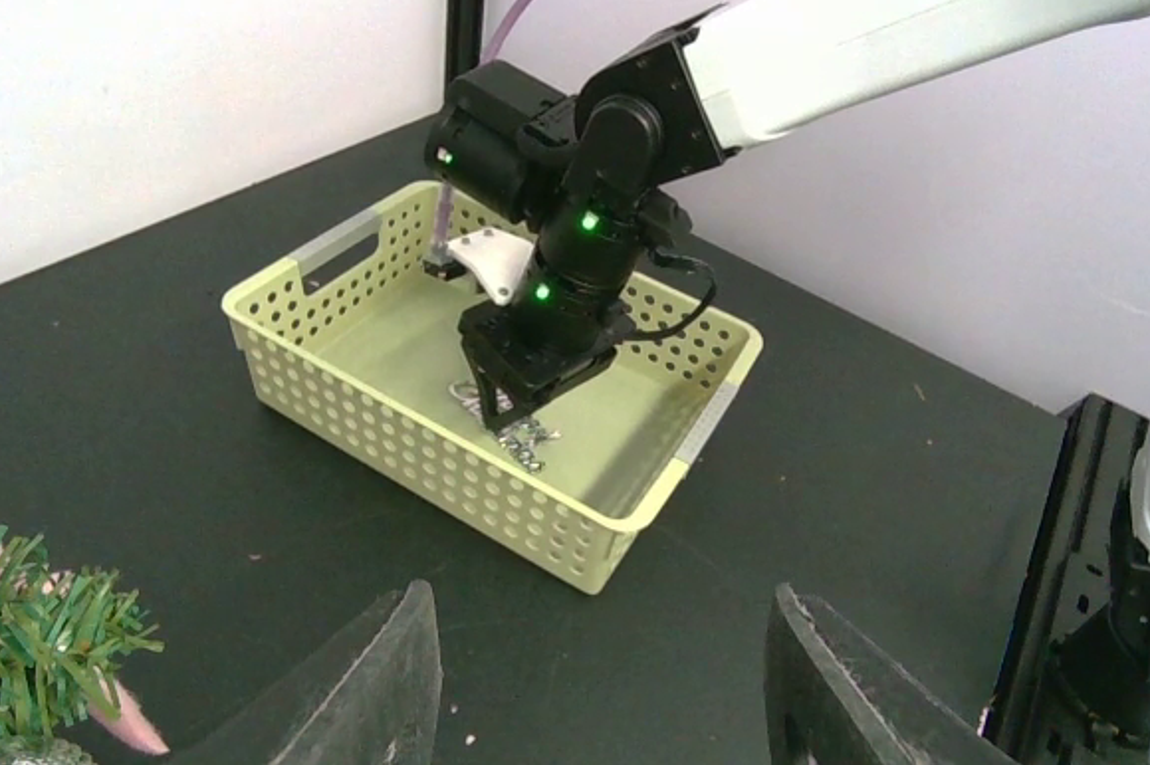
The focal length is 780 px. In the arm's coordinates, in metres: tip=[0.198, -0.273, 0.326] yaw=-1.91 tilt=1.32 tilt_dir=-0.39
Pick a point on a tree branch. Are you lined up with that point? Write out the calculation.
Tree branch: at (40, 649)
Spot straight below the gripper: below the image
Offset right in the image ≈ -0.131 m
Offset up in the image ≈ 0.053 m
Image right, in the arm's axes = (cos(yaw), sin(yaw)) = (cos(-1.91), sin(-1.91)) = (-0.333, -0.943)
Image up, in the arm's axes = (-sin(yaw), cos(yaw)) = (0.943, -0.333)
Move = offset right × image right + offset up × image up = -0.131 × (-0.333, -0.943) + 0.053 × (0.943, -0.333) = (0.094, 0.106) m
New position = tip + move = (0.198, -0.273) + (0.094, 0.106) = (0.292, -0.167) m
Distance to move = √(0.094² + 0.106²) = 0.142 m
Lined up (within 0.02 m)? 0.142 ≥ 0.02, so no
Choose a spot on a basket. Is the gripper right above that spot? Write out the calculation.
Basket: at (419, 460)
Spot straight below the gripper: below the image
Offset right in the image ≈ -0.067 m
Offset up in the image ≈ 0.258 m
Image right, in the arm's axes = (cos(yaw), sin(yaw)) = (cos(-1.91), sin(-1.91)) = (-0.333, -0.943)
Image up, in the arm's axes = (-sin(yaw), cos(yaw)) = (0.943, -0.333)
Move = offset right × image right + offset up × image up = -0.067 × (-0.333, -0.943) + 0.258 × (0.943, -0.333) = (0.266, -0.023) m
New position = tip + move = (0.198, -0.273) + (0.266, -0.023) = (0.464, -0.296) m
Distance to move = √(0.266² + (-0.023)²) = 0.267 m
Lined up (within 0.02 m)? 0.267 ≥ 0.02, so no
